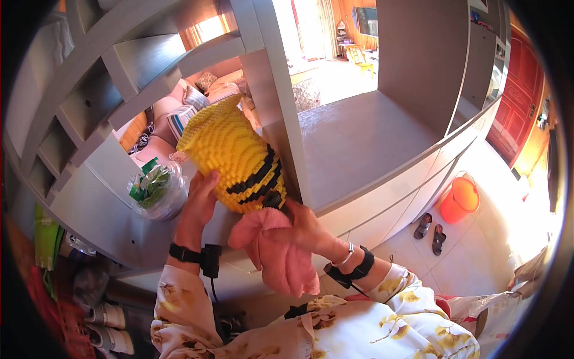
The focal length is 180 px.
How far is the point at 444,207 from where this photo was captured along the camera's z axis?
1078 mm

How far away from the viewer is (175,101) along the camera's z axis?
5.704ft

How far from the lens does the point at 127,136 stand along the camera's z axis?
3.537ft

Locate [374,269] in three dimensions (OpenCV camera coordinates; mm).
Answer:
(165, 175, 262)

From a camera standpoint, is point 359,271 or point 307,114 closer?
point 359,271

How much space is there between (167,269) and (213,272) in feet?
0.30

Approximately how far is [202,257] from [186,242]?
45 mm

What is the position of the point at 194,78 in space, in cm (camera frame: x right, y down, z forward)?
(-171.2, -180.4, 297.7)

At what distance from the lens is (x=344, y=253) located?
0.27 m

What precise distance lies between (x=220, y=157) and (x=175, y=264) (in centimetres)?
20.7

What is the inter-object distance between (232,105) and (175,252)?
28.0cm

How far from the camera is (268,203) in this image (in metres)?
0.31

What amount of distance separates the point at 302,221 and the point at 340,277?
149 mm

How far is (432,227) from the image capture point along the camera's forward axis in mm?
1120

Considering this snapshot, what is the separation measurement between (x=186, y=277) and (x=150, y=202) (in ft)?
0.67

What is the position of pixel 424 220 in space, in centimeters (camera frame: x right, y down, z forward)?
(119.6, 41.5, 116.7)

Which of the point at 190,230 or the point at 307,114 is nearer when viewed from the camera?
the point at 190,230

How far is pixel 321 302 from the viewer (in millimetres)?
400

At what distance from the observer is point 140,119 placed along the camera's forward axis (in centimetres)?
131.5

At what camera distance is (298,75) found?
1861 mm
